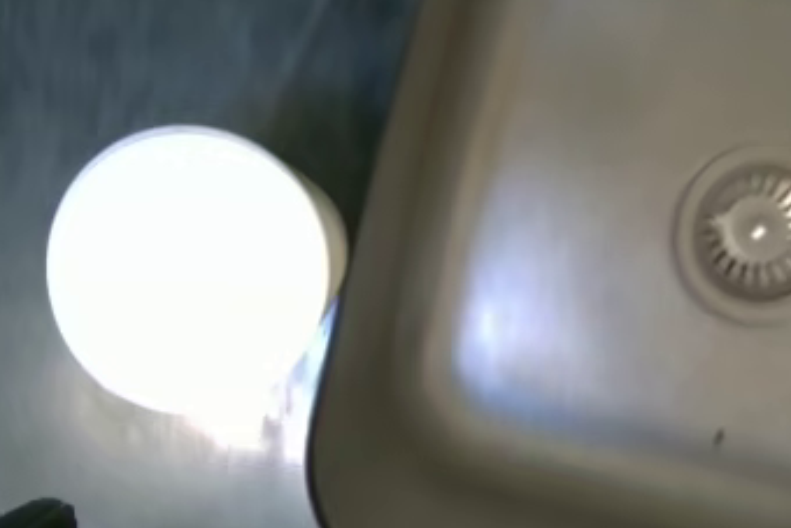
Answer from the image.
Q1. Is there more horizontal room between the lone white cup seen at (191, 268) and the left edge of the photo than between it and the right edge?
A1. No

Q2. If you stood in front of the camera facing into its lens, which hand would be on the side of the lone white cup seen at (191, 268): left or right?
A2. Right

